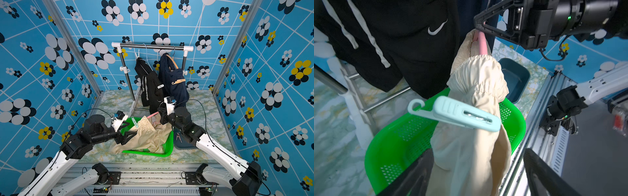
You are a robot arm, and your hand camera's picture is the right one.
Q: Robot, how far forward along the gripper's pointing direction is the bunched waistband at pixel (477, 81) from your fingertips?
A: approx. 41 mm
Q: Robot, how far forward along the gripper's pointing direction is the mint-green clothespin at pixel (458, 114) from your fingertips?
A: approx. 8 mm
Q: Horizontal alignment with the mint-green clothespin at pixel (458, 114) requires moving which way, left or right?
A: left
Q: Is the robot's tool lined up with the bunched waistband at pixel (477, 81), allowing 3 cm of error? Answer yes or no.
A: no
